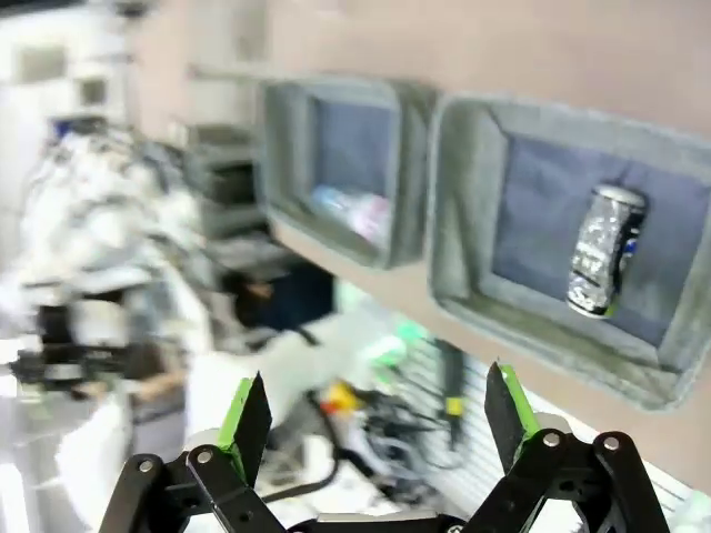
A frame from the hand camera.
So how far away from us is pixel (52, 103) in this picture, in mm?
around 3333 millimetres
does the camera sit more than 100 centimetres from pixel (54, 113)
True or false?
true
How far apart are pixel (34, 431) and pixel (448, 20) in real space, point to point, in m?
around 3.952 metres
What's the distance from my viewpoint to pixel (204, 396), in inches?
around 24.8 inches
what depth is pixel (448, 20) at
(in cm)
around 39.2 centimetres
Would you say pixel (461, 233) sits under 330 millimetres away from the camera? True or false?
false
